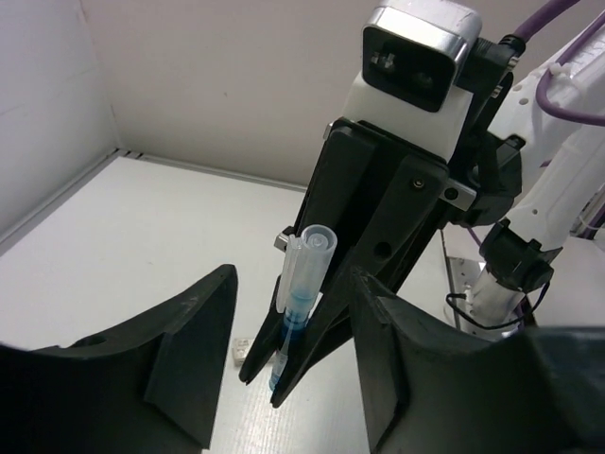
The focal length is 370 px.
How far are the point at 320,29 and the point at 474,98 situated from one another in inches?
23.30

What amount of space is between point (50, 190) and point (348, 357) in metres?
0.62

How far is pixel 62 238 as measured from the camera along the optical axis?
0.59 metres

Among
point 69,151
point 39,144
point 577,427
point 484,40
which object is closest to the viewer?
point 577,427

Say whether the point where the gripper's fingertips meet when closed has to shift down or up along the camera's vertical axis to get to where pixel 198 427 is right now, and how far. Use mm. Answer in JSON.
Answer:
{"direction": "down", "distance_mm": 36}

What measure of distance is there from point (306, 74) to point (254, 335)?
1.658 feet

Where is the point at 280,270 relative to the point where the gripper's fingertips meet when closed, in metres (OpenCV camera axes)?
(-0.034, 0.045, 0.447)

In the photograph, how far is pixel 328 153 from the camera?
17.1 centimetres

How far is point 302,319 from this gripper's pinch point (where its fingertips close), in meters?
0.02

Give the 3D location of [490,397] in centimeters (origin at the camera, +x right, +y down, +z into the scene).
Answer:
(2.1, 1.9, 4.1)

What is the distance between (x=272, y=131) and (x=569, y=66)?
0.60 metres

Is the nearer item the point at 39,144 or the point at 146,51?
the point at 39,144

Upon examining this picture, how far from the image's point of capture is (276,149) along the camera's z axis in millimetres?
838

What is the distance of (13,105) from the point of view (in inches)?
23.44

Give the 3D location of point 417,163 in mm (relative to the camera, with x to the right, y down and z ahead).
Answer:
(49, -30, 161)

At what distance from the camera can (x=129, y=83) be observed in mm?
788

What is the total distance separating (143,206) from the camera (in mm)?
676

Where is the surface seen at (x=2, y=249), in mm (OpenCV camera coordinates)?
(-462, 27, 557)

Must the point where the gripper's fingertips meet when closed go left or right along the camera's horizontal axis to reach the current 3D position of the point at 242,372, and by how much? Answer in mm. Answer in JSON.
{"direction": "left", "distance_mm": 21}

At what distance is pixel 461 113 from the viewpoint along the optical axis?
16.8 cm

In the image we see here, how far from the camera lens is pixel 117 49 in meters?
0.74

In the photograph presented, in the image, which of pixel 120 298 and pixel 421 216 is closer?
pixel 421 216

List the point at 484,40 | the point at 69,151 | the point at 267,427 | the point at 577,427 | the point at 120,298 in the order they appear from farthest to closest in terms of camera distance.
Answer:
the point at 69,151 > the point at 120,298 > the point at 267,427 > the point at 484,40 > the point at 577,427

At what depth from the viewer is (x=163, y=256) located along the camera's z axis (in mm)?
590

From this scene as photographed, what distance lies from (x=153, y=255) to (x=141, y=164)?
0.939 feet

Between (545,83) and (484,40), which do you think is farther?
(545,83)

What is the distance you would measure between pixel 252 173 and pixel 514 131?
0.67 meters
